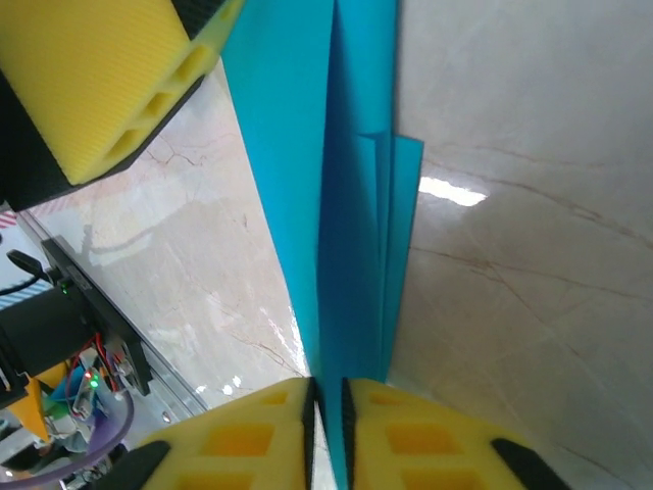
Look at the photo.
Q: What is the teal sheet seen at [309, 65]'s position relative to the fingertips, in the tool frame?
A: 0.4 cm left, 7.0 cm up and 1.1 cm forward in the hand's frame.
